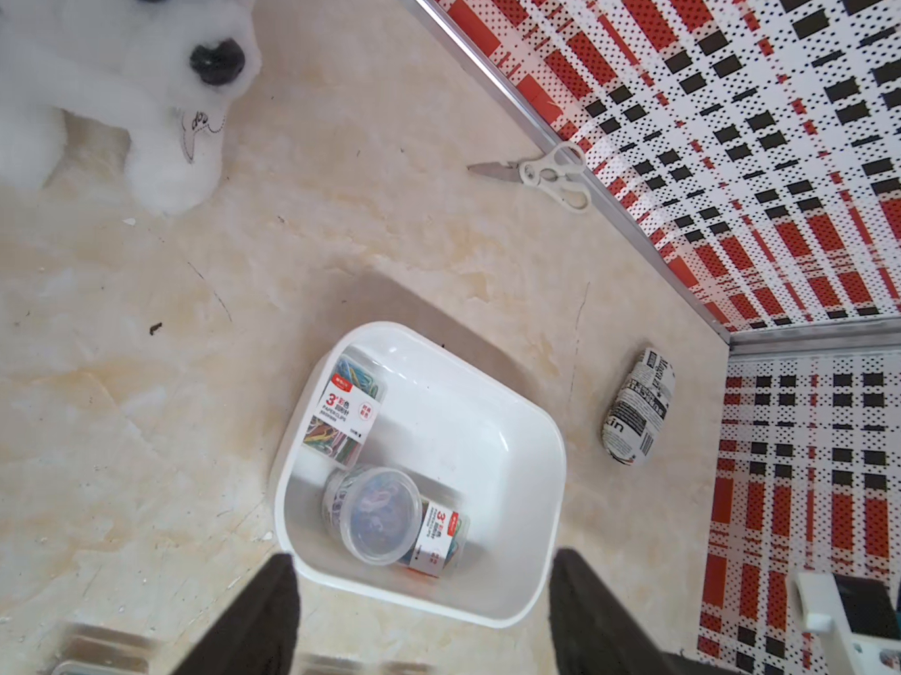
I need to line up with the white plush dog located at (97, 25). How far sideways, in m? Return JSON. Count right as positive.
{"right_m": -0.113}
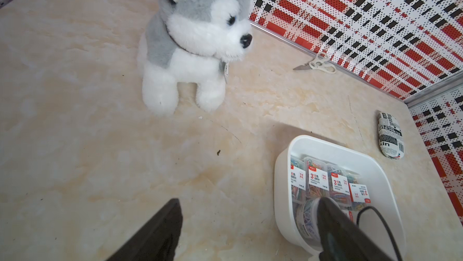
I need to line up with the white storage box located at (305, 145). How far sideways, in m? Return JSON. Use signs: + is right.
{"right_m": 0.105}
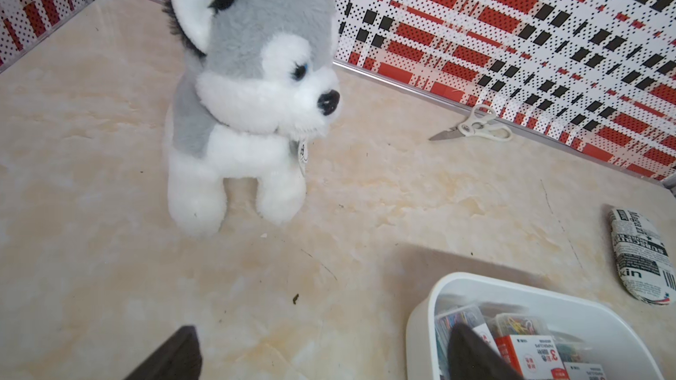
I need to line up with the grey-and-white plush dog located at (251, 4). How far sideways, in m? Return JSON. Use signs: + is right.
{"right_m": -0.038}
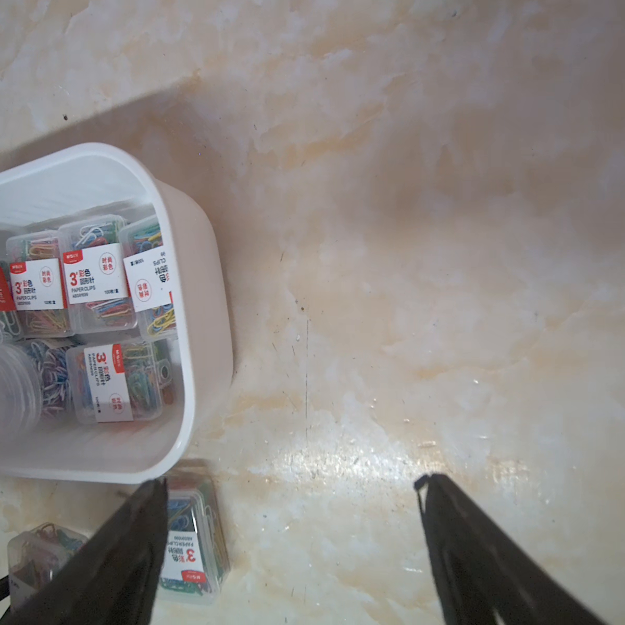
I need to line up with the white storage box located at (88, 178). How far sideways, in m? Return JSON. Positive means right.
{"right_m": -0.118}
